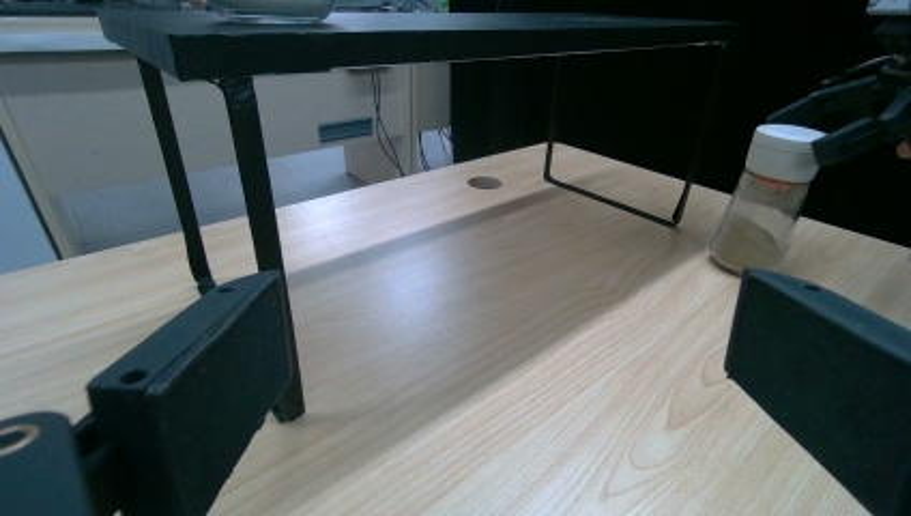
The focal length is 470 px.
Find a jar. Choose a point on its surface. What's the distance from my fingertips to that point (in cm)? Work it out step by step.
Where the fingertips would meet: at (495, 289), depth ≈ 11.4 cm
Jar: at (770, 198), depth ≈ 52.3 cm
Forward = object depth − fingertip depth = 52.3 − 11.4 = 40.9 cm
Right of the fingertips ≈ 34.5 cm
Down from the fingertips ≈ -7.5 cm
Distance = √(forward² + right² + down²) = √(40.9² + 34.5² + (-7.5)²) = 54.0 cm
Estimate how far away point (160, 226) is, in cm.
201.5
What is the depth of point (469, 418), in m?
0.370
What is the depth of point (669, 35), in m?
0.473
